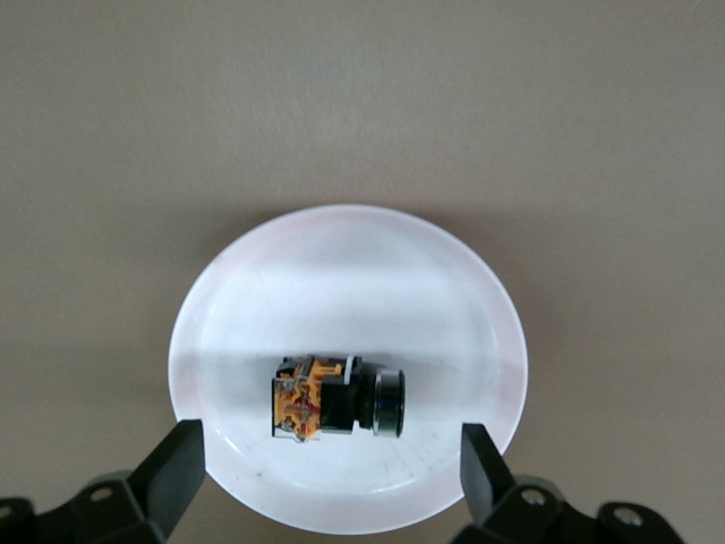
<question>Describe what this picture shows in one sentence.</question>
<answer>A small black and orange electrical component lies on a round white plate on a plain beige-grey surface, with two black gripper fingers reaching in from the bottom.</answer>
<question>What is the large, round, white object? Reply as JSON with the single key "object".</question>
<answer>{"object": "plate"}</answer>
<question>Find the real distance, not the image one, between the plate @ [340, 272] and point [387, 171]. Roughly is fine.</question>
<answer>About 2 inches.</answer>
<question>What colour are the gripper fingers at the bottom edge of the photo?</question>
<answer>Black</answer>
